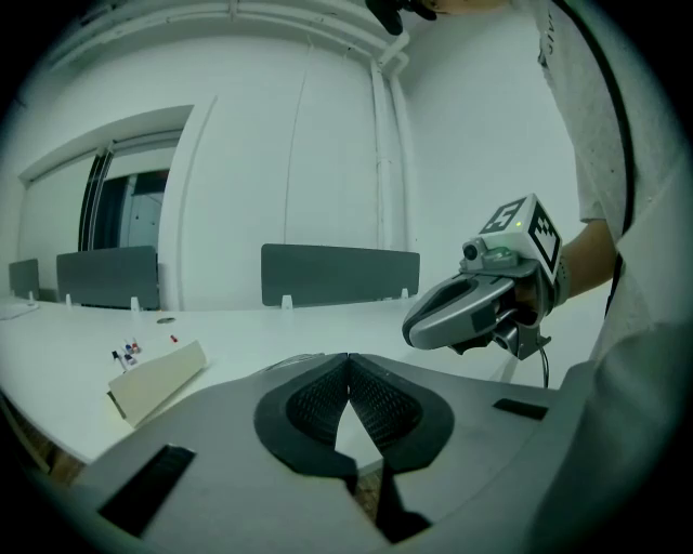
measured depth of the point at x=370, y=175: 89.4 cm
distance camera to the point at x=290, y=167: 70.0 cm
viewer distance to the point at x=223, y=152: 55.4 cm
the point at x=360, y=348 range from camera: 33.9 cm
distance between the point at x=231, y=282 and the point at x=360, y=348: 61.5 cm
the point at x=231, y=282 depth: 62.5 cm
